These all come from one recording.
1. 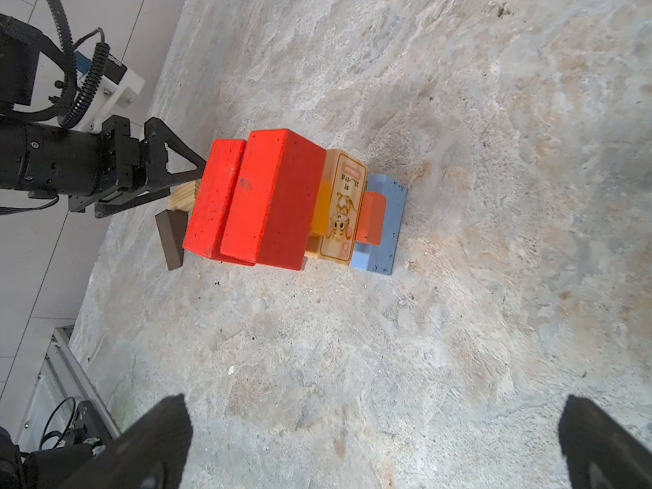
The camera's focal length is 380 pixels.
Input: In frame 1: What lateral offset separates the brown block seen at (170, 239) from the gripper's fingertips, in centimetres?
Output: 23.1 centimeters left
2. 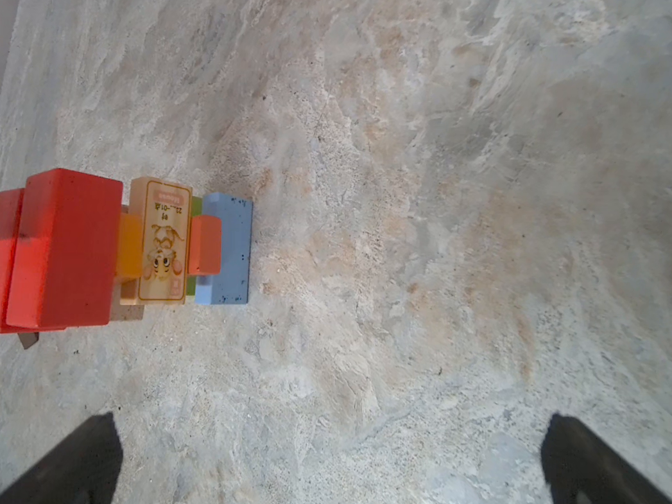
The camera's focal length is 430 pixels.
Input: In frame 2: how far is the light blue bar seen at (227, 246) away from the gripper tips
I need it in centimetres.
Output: ~17.1 centimeters
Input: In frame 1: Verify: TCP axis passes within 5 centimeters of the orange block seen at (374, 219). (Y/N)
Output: Y
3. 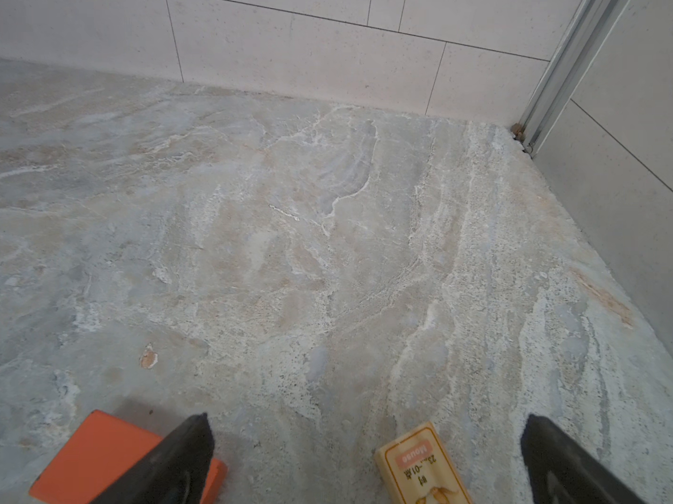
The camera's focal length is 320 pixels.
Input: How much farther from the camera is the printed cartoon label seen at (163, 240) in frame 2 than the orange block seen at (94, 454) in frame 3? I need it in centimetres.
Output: 9.4 centimeters
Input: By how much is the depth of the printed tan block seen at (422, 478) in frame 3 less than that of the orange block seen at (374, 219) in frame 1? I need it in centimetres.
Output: 9.3 centimeters
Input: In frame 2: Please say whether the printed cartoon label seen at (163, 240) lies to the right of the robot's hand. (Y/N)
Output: N
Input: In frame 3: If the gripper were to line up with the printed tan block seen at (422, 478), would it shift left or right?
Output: right
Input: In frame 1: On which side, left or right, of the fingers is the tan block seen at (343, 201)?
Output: left
